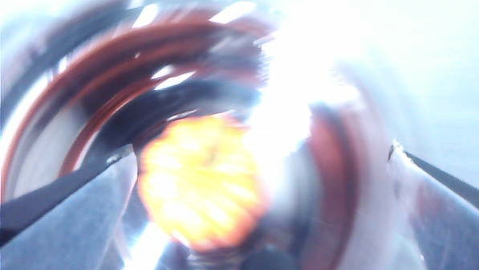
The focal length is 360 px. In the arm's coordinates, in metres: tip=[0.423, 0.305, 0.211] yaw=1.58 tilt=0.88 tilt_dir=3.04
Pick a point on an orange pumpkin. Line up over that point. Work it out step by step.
Orange pumpkin: at (201, 183)
Spot straight below the gripper: (240, 202)
Error right in the image ≈ -0.023 m
Error up in the image ≈ 0.008 m
Image right, in the arm's axes = (cos(yaw), sin(yaw)) = (cos(1.58), sin(1.58)) = (-0.009, 1.000)
Image up, in the arm's axes = (-sin(yaw), cos(yaw)) = (-1.000, -0.009)
Move = error right × image right + error up × image up = -0.023 × (-0.009, 1.000) + 0.008 × (-1.000, -0.009) = (-0.008, -0.023) m
Target = tip + move = (0.423, 0.305) + (-0.008, -0.023) = (0.415, 0.282) m
Distance to move = √((-0.008)² + (-0.023)²) = 0.024 m
Lined up to begin with (within 0.02 m)? 0.024 ≥ 0.02, so no
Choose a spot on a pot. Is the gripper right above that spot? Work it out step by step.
Pot: at (97, 95)
Spot straight below the gripper: (240, 202)
Error right in the image ≈ -0.102 m
Error up in the image ≈ 0.074 m
Image right, in the arm's axes = (cos(yaw), sin(yaw)) = (cos(1.58), sin(1.58)) = (-0.009, 1.000)
Image up, in the arm's axes = (-sin(yaw), cos(yaw)) = (-1.000, -0.009)
Move = error right × image right + error up × image up = -0.102 × (-0.009, 1.000) + 0.074 × (-1.000, -0.009) = (-0.073, -0.103) m
Target = tip + move = (0.423, 0.305) + (-0.073, -0.103) = (0.350, 0.202) m
Distance to move = √((-0.073)² + (-0.103)²) = 0.126 m
Lined up (within 0.02 m)? 0.126 ≥ 0.02, so no
